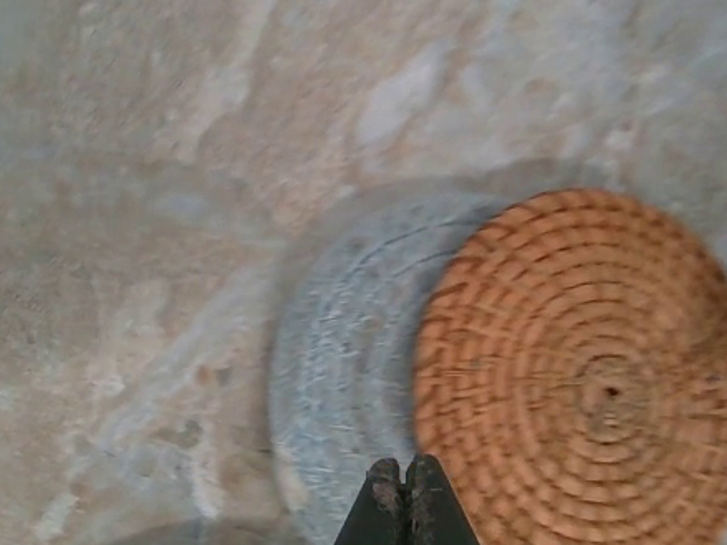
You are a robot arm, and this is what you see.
> I'd like the distance from the camera to the surface at (573, 315). [metres]
0.166
> How far does the grey coaster @ (350, 348) lie from the point of view of this shot in metres?
0.157
> How far does the grey coaster @ (350, 348) sit from the surface at (573, 315) in metres?
0.059
> Compute the norm of the vector from the woven orange coaster @ (583, 395) to the surface at (335, 419). [metres]
0.064
> From this vantage point, how far off is the woven orange coaster @ (583, 395) in metres?
0.163
> Give me the depth of the surface at (459, 441). [metres]
0.154
